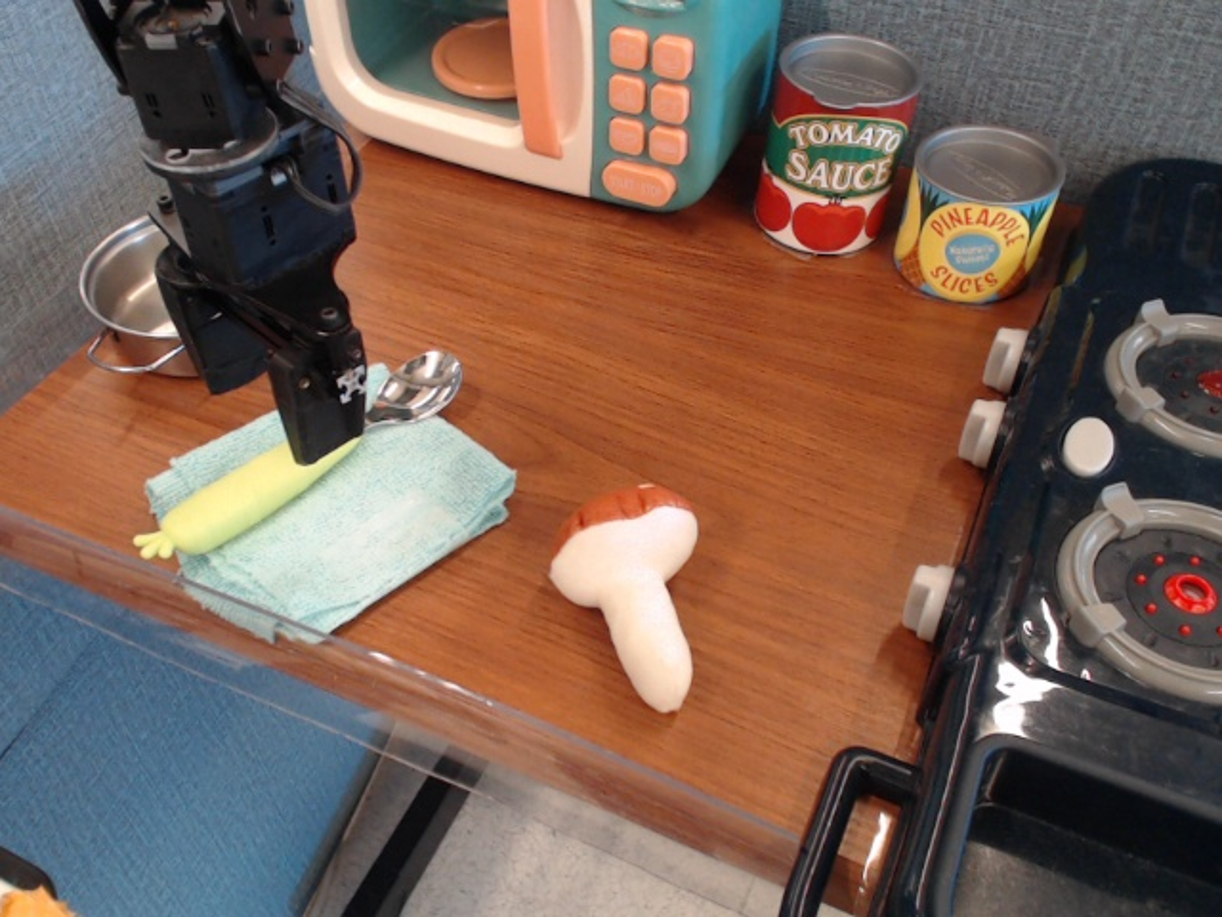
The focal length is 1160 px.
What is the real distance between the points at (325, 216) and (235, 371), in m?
0.088
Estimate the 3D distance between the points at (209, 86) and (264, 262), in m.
0.060
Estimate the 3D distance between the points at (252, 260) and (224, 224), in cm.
1.7
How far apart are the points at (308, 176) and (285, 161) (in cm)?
1.0
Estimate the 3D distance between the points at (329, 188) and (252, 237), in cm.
3.0
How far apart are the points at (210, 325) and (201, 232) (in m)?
0.062
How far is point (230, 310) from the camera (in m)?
0.392
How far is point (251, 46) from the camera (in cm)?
31.3
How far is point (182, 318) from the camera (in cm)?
40.2
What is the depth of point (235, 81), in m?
0.324
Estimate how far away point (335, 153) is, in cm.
36.1
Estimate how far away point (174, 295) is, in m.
0.395
